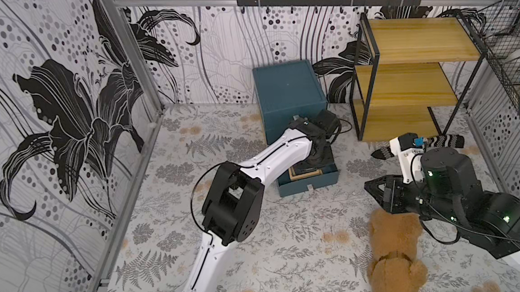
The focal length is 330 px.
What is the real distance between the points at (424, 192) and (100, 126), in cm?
86.2
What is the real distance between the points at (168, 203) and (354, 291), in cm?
58.2
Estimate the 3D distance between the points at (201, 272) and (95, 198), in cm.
47.6
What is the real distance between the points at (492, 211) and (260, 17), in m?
0.817
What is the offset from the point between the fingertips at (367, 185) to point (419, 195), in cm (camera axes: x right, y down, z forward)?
6.3, -0.1, -12.3
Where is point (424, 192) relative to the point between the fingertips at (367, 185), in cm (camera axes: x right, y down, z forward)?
7.0, -0.7, -12.7
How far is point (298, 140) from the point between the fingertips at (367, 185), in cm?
17.2
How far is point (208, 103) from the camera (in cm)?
126.7
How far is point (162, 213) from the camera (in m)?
0.962
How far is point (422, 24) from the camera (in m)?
1.013
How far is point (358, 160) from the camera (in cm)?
107.7
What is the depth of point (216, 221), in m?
0.607
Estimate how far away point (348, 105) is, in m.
1.237
